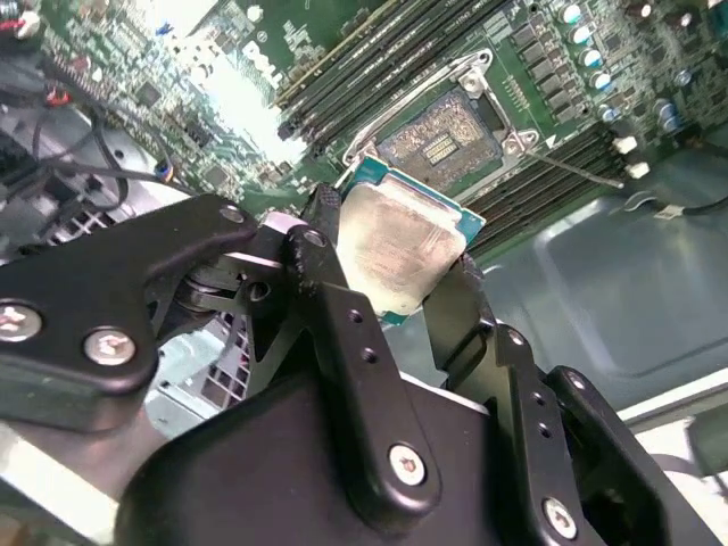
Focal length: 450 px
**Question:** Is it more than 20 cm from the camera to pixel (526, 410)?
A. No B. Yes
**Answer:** A

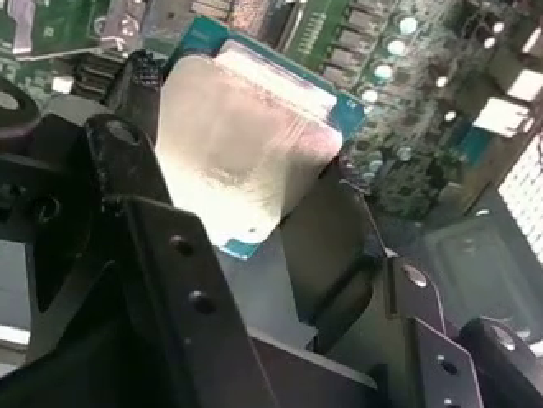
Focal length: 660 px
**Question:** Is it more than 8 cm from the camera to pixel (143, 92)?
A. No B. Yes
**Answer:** B

